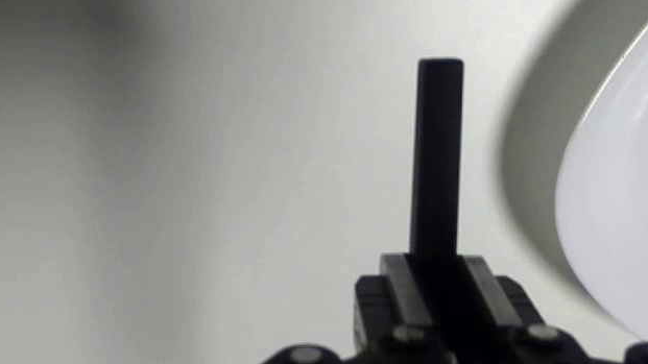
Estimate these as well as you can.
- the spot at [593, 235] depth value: 13.4 inches.
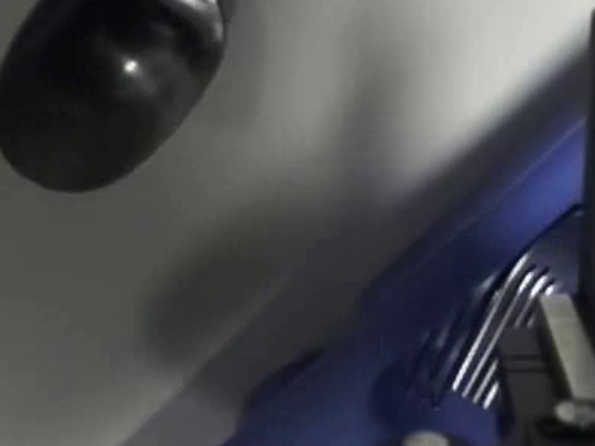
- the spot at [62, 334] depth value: 11.3 inches.
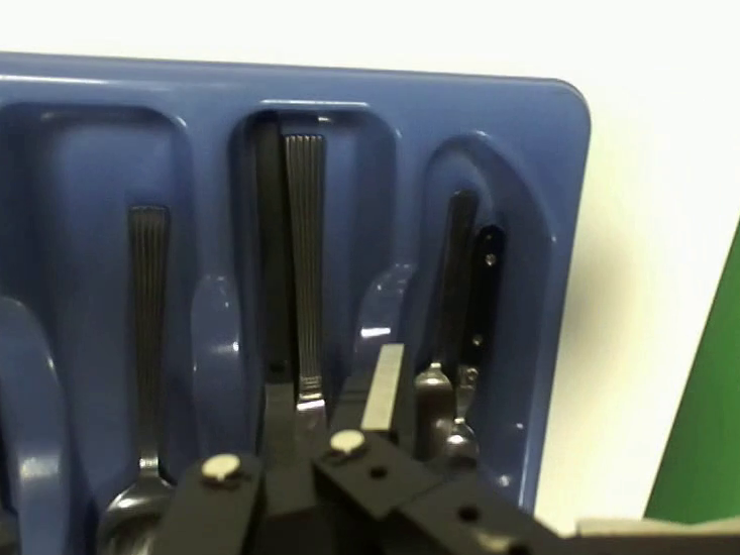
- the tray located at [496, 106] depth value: 9.5 inches.
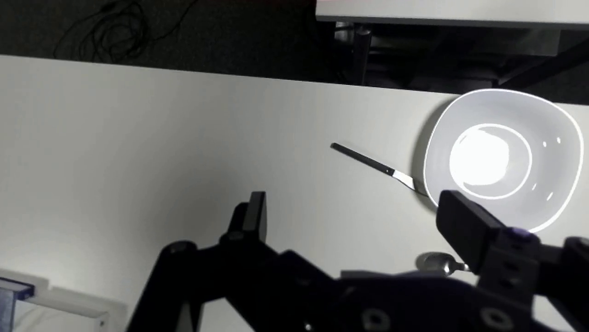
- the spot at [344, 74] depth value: 48.7 inches.
